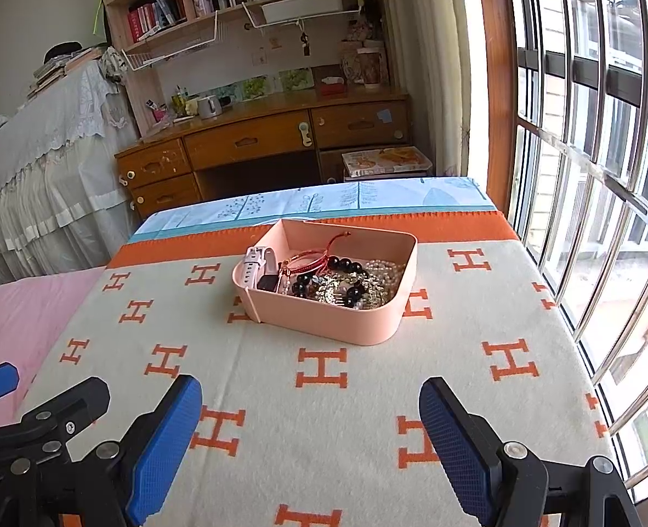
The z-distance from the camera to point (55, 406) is 0.090 m.
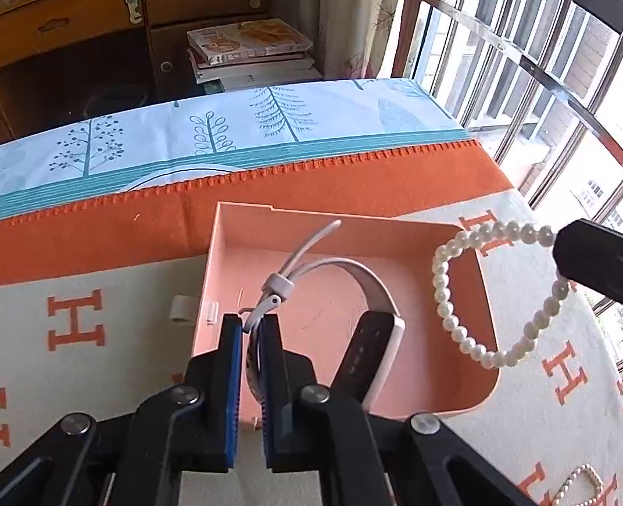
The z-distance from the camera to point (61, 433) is 0.052 m.
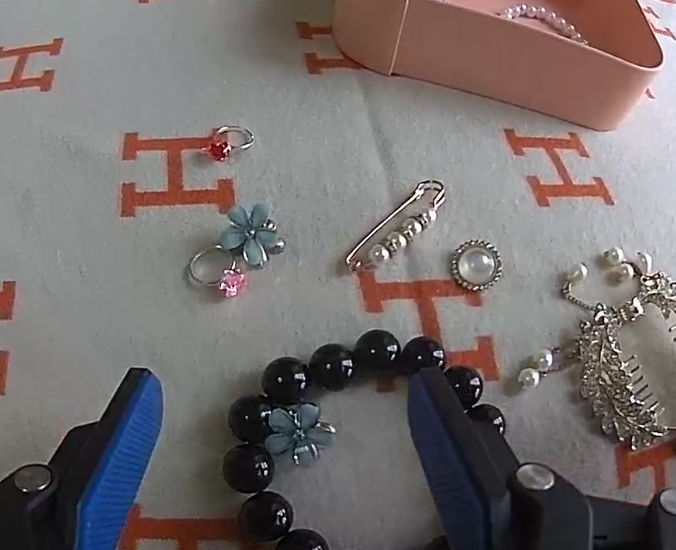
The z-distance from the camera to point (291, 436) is 0.146 m.
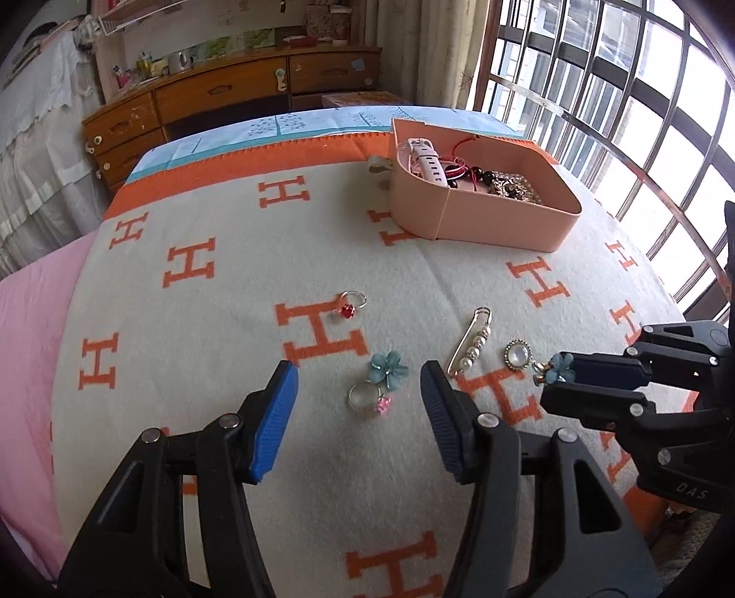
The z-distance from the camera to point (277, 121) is 0.364 m.
